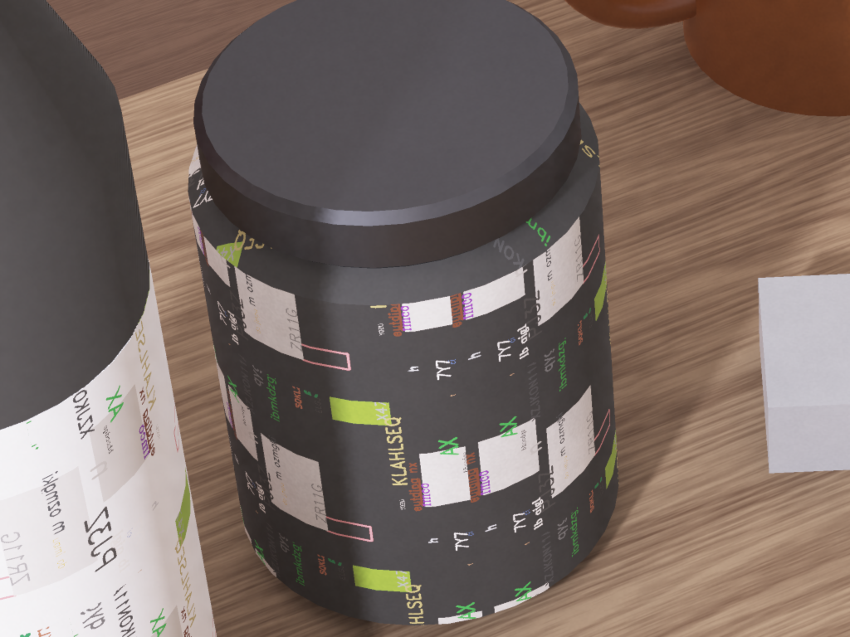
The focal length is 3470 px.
(1) distance from camera to point <114, 258>? Answer in inches.
Solution: 23.6 inches.
(2) How much distance lies between the jar at <407, 303> and point <683, 547>, point to point? Answer in inches.
Solution: 4.6 inches.
(3) Let me know whether point <58, 594> is farther from the camera than 11 inches. (yes/no)
Solution: Yes.
(4) Does point <382, 254> fall at a range of less than 60 inches from the camera? (yes/no)
Solution: Yes.
(5) In this photo, does the jar at <407, 303> lie less than 40 inches from the point the shot was taken from? (yes/no)
Solution: Yes.
